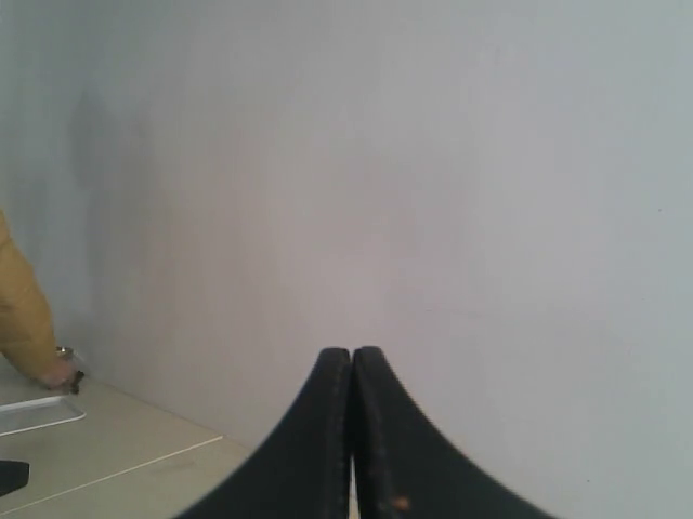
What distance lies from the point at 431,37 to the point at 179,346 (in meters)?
0.88

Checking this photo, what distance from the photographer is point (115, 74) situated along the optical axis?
132.3 cm

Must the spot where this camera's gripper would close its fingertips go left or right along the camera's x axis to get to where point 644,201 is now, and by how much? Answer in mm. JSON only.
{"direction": "right", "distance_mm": 361}

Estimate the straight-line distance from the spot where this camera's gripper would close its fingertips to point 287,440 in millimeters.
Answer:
43

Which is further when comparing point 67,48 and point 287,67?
point 67,48

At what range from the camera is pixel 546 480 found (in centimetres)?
74.9

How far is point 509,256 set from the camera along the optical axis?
75.7 centimetres

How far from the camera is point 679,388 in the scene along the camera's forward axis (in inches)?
25.40

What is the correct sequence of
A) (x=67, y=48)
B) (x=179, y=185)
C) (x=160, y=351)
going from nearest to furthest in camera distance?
(x=179, y=185) → (x=160, y=351) → (x=67, y=48)

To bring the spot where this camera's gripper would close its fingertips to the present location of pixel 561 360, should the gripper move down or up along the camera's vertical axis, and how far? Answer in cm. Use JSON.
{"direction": "down", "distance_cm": 13.1}

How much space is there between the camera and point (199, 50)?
1.13m

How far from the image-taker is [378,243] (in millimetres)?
890

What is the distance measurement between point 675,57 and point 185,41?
3.023 ft

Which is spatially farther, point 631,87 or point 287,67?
point 287,67

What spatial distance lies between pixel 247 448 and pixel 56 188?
3.094 ft

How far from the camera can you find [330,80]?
0.92 m

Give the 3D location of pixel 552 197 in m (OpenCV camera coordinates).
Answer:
(0.277, -0.056, 0.715)

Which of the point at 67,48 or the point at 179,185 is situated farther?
the point at 67,48

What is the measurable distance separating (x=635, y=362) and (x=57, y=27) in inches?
62.01

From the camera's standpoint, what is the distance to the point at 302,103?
96.7cm

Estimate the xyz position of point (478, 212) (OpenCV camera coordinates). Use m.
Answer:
(0.194, -0.039, 0.779)

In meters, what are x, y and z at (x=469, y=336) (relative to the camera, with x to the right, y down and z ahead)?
(0.187, 0.147, 0.804)

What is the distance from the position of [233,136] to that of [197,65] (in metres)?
0.19

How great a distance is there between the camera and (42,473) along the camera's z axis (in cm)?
100.8

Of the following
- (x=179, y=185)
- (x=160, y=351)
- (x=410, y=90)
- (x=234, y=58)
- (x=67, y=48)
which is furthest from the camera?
(x=67, y=48)

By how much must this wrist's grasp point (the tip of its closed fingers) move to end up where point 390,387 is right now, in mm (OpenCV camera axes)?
(7, -7, -23)

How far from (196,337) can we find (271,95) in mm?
570
